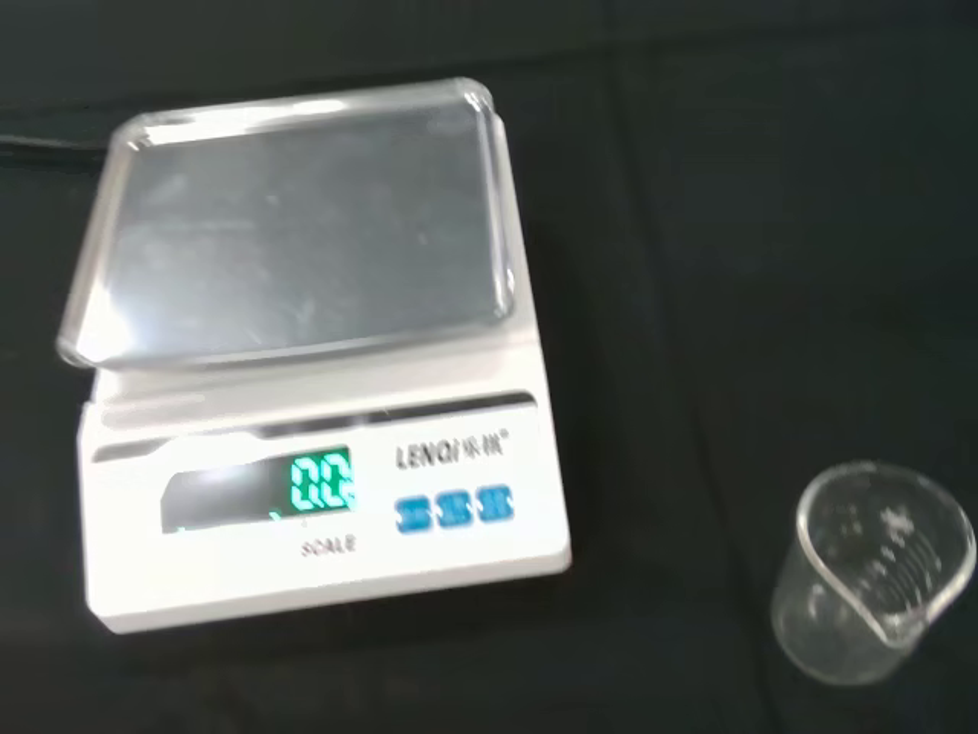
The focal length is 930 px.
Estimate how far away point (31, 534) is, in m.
0.408
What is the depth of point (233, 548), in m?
0.365
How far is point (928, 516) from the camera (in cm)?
30.9
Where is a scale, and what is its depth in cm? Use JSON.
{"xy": [317, 427], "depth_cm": 37.4}
